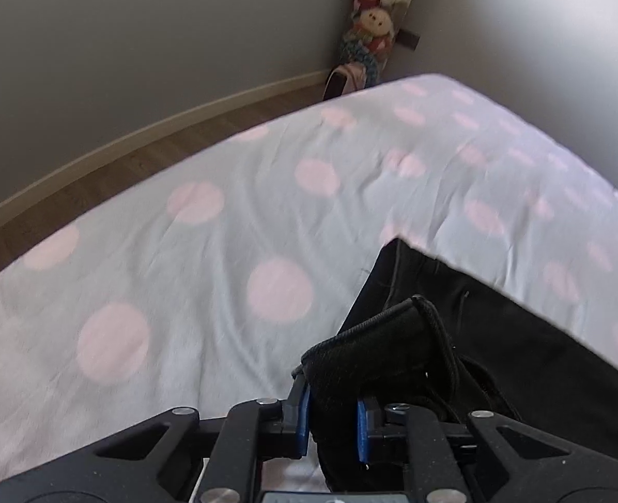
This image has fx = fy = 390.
Seen from the camera, the point at (507, 280) lies at a depth of 43.9 cm.
The distance of the point at (71, 312) from the point at (588, 38) is about 201.8 cm.
Measured in 3D, the distance from the point at (507, 280) to the point at (498, 1) is 170.3 cm.
From the lens, the point at (167, 79) is about 121.7 cm away.
The camera is separated from the point at (280, 356) by 31.2 cm.
The range from the camera to the point at (564, 107) is 144.4 cm.
